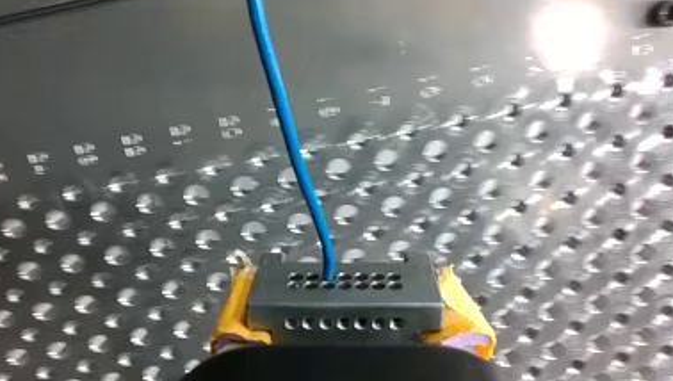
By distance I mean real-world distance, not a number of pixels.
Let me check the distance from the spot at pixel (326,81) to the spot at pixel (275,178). 2 inches
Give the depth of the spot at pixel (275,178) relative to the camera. 9 inches
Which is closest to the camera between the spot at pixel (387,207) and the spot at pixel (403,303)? The spot at pixel (403,303)
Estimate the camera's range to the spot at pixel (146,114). 8 inches
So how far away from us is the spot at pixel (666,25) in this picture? 8 inches
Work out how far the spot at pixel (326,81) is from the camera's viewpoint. 8 inches
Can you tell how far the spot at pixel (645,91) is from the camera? 8 inches
